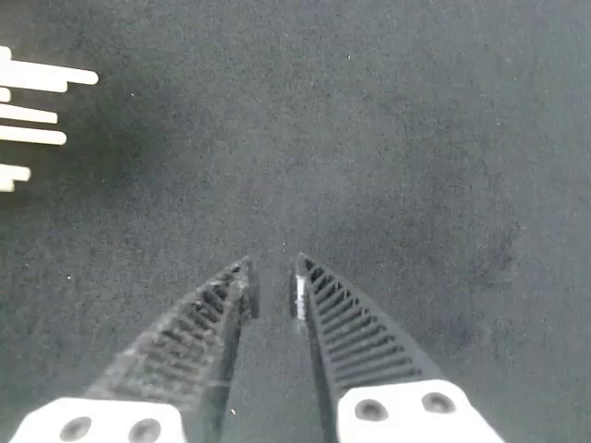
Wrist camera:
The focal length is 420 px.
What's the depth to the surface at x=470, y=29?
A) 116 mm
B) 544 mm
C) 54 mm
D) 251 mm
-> D
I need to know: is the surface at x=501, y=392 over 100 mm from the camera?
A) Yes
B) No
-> A
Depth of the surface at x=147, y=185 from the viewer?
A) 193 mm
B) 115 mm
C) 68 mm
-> A
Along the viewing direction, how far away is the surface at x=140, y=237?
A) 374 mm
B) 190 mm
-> B
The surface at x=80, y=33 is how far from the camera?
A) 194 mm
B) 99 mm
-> A
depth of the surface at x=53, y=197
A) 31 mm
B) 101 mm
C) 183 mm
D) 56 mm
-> C
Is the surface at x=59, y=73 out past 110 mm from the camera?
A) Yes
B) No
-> A
